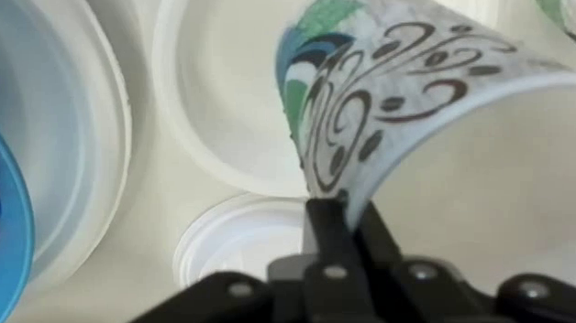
Operator: Is the spot at <294, 239> more distant from the camera than 0.6 metres?
Robot: no
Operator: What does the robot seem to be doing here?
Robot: Moving a paper cup
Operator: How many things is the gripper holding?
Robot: The gripper is holding one thing.
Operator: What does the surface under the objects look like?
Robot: It is a plain, pale off-white surface.
Operator: please estimate depth for the spot at <496, 214>
Answer in metres. A rough figure will do.
Robot: 0.21 metres
Operator: Nearer to camera: the spot at <237, 174>, or the spot @ <403, 82>?
Robot: the spot @ <403, 82>
